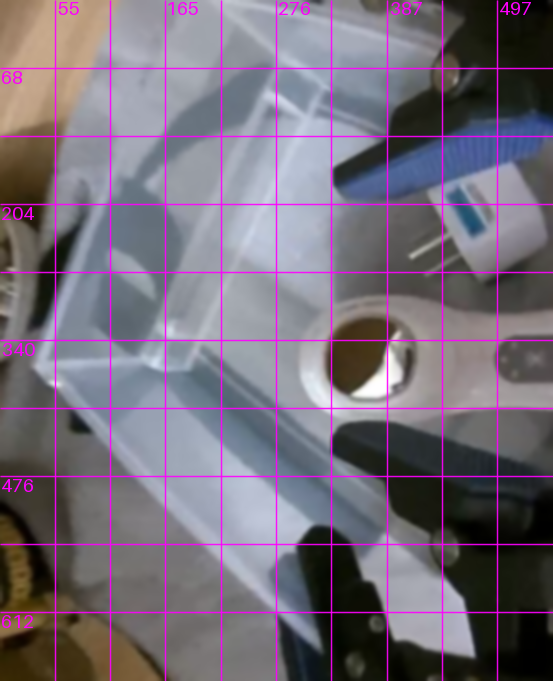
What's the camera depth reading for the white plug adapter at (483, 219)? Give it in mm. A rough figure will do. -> roughly 141 mm
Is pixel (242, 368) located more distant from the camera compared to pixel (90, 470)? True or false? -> false
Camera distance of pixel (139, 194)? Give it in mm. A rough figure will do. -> roughly 183 mm
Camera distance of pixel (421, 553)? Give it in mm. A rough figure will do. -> roughly 187 mm
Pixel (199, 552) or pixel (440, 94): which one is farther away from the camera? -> pixel (199, 552)
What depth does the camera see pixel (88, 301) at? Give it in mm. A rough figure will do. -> roughly 191 mm
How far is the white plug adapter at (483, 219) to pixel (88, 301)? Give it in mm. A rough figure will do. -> roughly 144 mm
